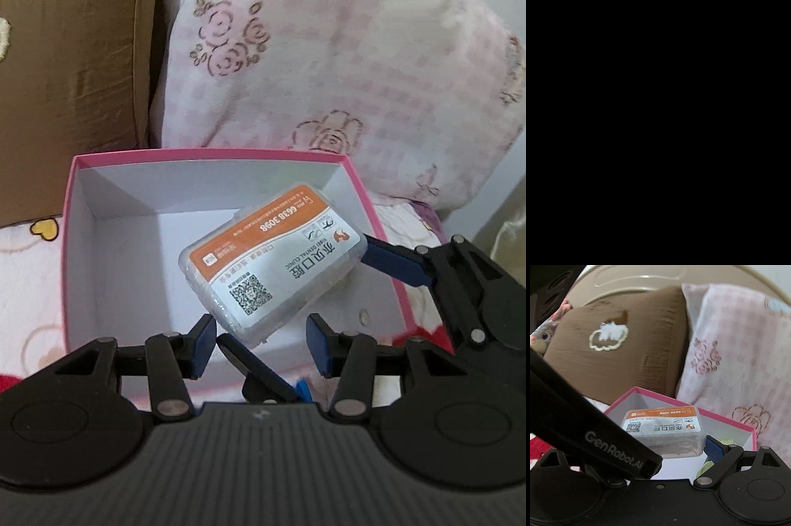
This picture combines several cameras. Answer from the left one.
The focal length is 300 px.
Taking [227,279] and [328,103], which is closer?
[227,279]

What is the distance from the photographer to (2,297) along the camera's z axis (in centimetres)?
24.2

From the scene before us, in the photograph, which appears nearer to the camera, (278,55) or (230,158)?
(278,55)

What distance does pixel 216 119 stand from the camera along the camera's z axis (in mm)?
278

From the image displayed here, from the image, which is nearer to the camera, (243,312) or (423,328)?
(243,312)

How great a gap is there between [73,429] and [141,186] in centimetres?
27.5

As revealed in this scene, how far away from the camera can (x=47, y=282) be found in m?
0.269

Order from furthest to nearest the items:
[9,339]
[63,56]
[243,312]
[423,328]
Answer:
[423,328] > [9,339] > [63,56] > [243,312]

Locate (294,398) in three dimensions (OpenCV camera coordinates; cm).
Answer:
(1.2, 5.3, 10.9)

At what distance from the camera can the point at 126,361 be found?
91 mm

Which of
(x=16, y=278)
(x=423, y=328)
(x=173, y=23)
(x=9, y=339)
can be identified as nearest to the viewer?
(x=173, y=23)

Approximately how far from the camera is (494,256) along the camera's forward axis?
21.87 inches

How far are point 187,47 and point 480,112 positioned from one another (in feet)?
1.353

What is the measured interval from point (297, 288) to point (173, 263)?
0.217 m

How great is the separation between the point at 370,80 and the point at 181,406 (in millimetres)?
349

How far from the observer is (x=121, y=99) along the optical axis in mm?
225

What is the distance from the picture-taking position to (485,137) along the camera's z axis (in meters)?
0.366

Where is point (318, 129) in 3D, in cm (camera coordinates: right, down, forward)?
(6.5, -15.6, 32.4)

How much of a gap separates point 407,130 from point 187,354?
1.296 ft

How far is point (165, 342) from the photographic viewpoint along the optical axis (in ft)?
0.314

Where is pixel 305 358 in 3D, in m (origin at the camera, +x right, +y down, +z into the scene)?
(0.048, 0.108, 0.325)

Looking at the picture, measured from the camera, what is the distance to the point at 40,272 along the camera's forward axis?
0.269m

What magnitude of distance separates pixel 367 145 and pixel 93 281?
0.368m
